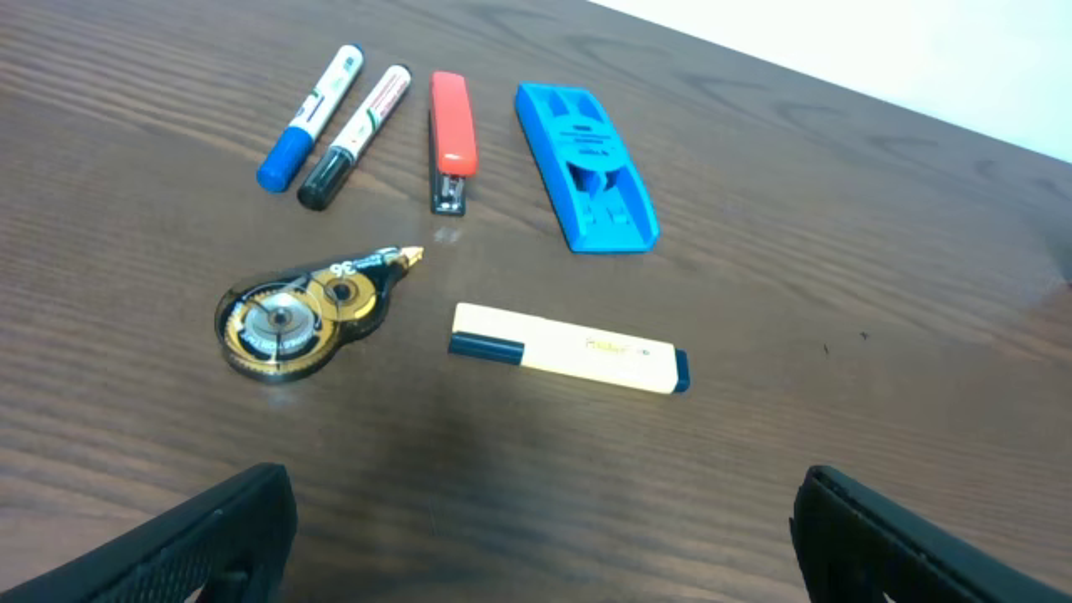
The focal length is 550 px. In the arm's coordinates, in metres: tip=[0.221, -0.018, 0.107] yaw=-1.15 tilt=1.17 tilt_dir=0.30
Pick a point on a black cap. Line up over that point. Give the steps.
Black cap: at (325, 178)
Spot straight below the gripper: below the image
Offset right in the image ≈ -0.083 m
Offset up in the image ≈ 0.191 m
Image right, in the arm's axes = (cos(yaw), sin(yaw)) = (cos(-1.15), sin(-1.15)) = (0.408, -0.913)
Image up, in the arm's axes = (-sin(yaw), cos(yaw)) = (0.913, 0.408)
Move = offset right · image right + offset up · image up = -0.083 · (0.408, -0.913) + 0.191 · (0.913, 0.408) = (0.141, 0.154) m
Target = tip + move = (0.221, -0.018) + (0.141, 0.154) = (0.362, 0.136) m
Distance to move = √(0.141² + 0.154²) = 0.209 m
Lined up before the move (within 0.02 m)? 0.209 ≥ 0.02, so no
